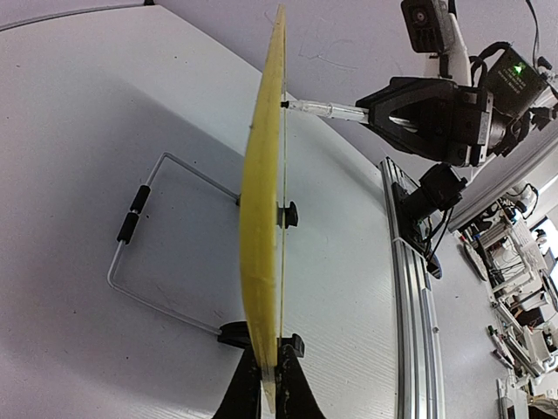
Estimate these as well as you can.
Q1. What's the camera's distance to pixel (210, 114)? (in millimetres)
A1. around 412 millimetres

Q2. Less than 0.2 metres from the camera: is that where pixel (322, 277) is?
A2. no

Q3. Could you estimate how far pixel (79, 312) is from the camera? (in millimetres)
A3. around 168 millimetres

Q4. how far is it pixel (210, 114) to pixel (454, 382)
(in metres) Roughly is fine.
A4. around 0.58 metres

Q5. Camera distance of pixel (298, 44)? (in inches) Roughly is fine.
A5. around 25 inches

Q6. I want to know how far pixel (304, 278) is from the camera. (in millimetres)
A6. around 323 millimetres

